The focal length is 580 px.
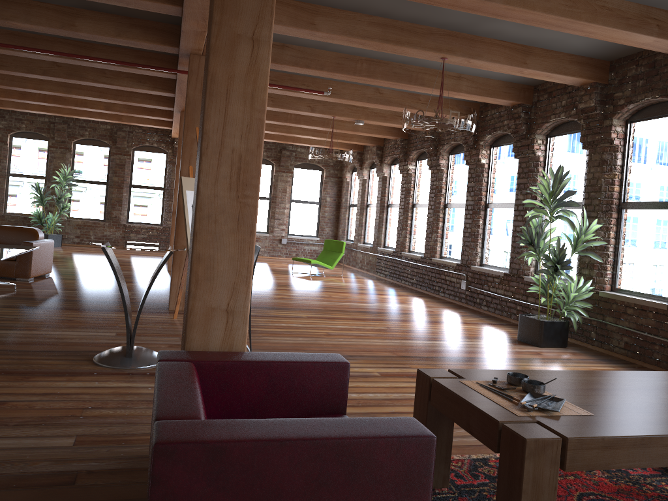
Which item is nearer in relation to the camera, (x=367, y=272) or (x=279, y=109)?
(x=279, y=109)

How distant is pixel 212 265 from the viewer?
271cm

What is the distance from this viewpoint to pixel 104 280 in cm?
908

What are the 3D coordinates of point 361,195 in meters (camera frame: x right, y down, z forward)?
(0.72, -0.75, 15.30)

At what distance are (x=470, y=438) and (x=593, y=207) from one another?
4399mm

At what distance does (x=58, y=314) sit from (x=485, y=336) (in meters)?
4.85

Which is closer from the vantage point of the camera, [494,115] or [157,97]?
[494,115]

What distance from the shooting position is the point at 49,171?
49.1 ft

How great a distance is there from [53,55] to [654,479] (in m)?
8.11

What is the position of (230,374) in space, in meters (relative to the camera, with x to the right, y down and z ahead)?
(-0.45, 0.66, 2.52)

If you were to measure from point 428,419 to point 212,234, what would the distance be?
52.5 inches

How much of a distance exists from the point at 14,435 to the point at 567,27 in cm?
513

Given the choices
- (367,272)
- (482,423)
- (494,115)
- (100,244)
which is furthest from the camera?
(367,272)

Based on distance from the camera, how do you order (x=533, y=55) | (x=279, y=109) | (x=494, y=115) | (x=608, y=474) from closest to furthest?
1. (x=608, y=474)
2. (x=533, y=55)
3. (x=494, y=115)
4. (x=279, y=109)

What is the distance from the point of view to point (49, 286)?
26.3 ft

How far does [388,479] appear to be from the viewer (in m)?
1.78

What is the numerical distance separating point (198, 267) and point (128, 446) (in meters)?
1.06

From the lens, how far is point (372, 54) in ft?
24.1

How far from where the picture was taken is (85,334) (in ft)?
17.4

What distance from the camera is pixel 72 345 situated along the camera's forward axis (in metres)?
4.90

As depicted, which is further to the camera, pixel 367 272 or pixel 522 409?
pixel 367 272

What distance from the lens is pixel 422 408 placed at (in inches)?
109

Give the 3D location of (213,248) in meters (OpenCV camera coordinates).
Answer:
(-0.56, 0.12, 2.71)
